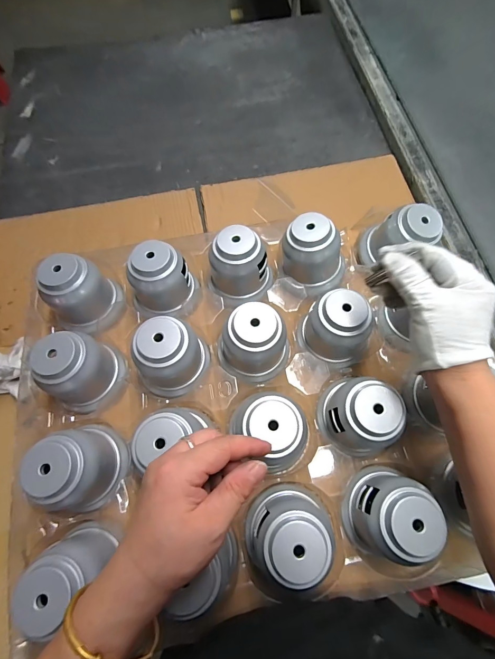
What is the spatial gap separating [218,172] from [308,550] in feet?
2.248

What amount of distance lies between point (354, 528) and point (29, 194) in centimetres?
81.3

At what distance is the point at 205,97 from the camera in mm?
800

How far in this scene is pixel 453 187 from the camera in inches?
26.80

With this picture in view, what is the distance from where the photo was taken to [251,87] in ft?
2.716

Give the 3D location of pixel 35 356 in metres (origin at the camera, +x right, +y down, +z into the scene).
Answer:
(-0.218, 0.029, 0.342)

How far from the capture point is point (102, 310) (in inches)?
17.25

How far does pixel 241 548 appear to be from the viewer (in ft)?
1.103

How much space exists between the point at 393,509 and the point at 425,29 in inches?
48.60

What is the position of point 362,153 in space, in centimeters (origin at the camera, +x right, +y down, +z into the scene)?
(24.8, -37.7, 71.3)

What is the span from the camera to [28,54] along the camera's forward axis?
0.884 meters

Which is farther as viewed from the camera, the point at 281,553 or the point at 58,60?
the point at 58,60

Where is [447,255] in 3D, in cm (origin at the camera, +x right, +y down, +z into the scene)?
(15.7, -5.8, 25.6)

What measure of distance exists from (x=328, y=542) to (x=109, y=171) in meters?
0.767

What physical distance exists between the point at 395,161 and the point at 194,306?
55.3cm

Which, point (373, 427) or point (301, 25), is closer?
point (373, 427)

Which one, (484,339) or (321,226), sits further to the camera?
(321,226)

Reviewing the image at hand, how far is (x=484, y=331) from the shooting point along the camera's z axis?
0.244 m

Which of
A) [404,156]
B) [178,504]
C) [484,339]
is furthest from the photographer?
[404,156]

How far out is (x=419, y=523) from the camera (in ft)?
0.907

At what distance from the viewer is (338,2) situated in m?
0.942

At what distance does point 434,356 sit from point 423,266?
0.074 m

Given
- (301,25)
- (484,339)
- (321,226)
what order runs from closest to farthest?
(484,339) < (321,226) < (301,25)
